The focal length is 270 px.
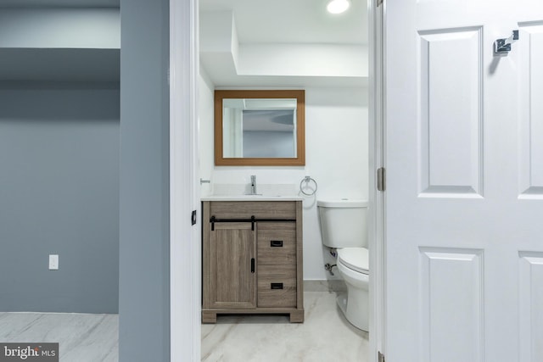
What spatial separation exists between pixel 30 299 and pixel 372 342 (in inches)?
96.0

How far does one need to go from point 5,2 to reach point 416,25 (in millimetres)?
2165

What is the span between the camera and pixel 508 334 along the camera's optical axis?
97cm

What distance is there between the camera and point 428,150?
1.02m

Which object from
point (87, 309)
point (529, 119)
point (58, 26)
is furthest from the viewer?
point (87, 309)

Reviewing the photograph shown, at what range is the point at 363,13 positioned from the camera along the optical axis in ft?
6.32

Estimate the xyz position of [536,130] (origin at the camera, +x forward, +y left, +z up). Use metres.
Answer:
(0.96, -0.94, 0.18)

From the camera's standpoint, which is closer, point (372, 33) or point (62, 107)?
point (372, 33)

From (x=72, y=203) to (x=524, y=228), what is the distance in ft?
8.67

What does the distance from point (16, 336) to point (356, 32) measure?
10.5 feet

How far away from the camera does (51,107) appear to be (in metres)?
2.06

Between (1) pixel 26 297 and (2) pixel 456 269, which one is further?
(1) pixel 26 297

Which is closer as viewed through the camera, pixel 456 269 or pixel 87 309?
pixel 456 269

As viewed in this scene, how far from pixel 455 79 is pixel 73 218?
251cm

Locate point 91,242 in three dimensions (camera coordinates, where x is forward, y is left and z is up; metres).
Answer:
(2.07, 1.37, -0.47)

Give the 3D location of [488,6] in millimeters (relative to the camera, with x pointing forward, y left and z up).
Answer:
(979, -779, 628)

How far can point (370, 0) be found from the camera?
113 cm

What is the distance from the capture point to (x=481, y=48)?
3.22 feet

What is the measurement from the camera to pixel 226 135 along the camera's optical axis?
250cm

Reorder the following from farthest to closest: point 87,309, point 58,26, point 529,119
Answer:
point 87,309
point 58,26
point 529,119

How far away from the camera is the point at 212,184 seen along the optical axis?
2.48 m

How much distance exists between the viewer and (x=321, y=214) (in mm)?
2404

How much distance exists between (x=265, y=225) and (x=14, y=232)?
191cm
